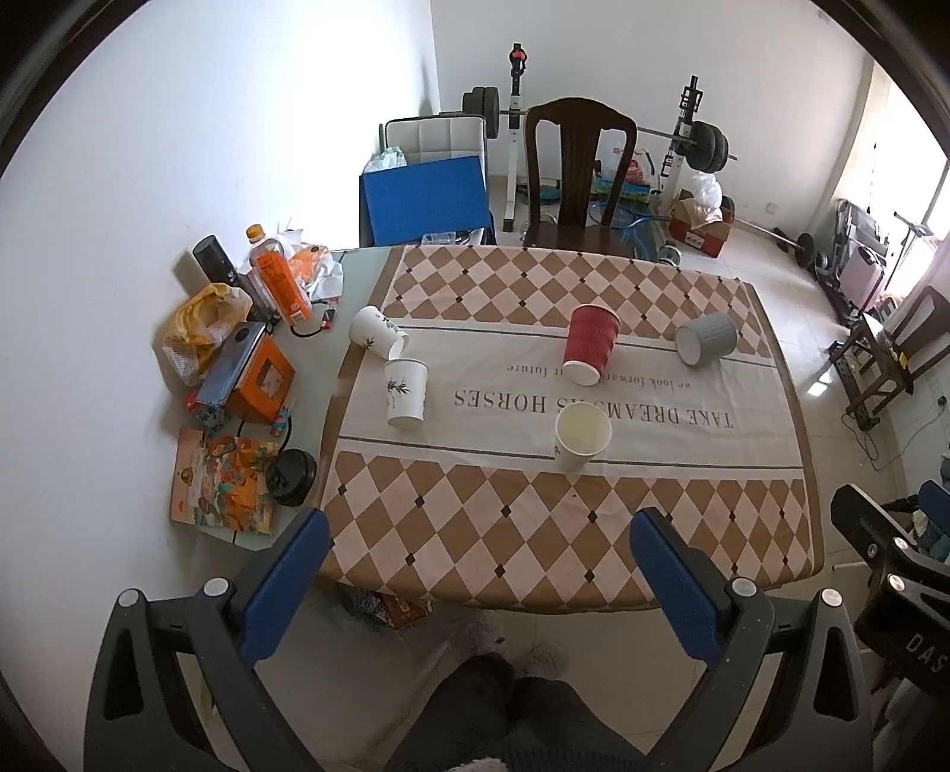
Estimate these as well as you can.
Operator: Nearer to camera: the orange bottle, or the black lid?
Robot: The black lid.
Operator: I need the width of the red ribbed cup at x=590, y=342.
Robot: 7.5 cm.
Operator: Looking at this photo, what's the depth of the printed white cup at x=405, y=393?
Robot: 51.2 cm.
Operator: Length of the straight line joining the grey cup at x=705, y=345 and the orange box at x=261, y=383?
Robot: 73.7 cm.
